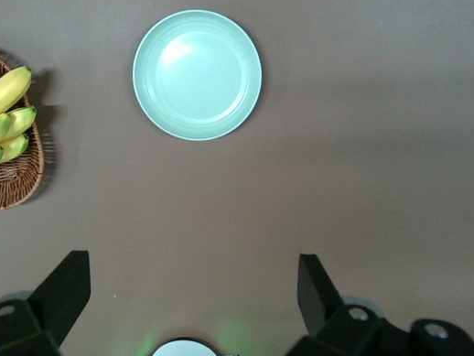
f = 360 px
Can I get the width of the plate at pixel [197, 67]?
A. 0.093 meters B. 0.198 meters C. 0.043 meters
B.
